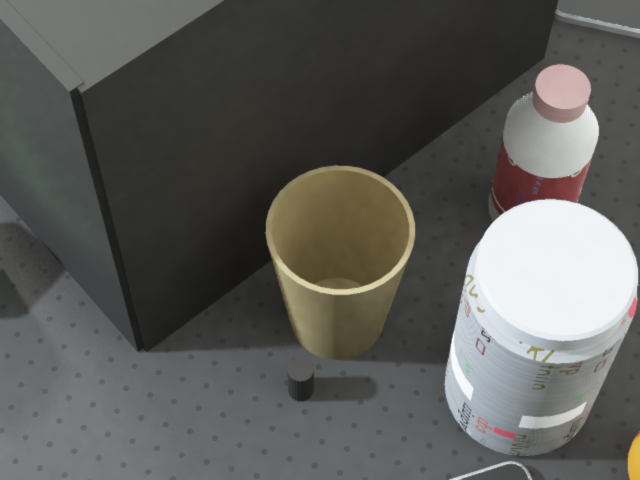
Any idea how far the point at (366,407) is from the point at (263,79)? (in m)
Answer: Somewhere around 0.214 m.
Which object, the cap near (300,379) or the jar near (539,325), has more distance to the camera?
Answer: The more distant is the cap.
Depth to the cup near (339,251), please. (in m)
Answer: The depth is 0.790 m.
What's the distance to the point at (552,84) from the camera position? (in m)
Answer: That's 0.733 m.
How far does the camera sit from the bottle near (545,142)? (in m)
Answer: Looks like 0.746 m.
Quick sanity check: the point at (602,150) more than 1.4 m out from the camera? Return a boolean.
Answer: False
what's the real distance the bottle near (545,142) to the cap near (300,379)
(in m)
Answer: Just about 0.189 m.
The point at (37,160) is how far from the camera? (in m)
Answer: I'd estimate 0.698 m.
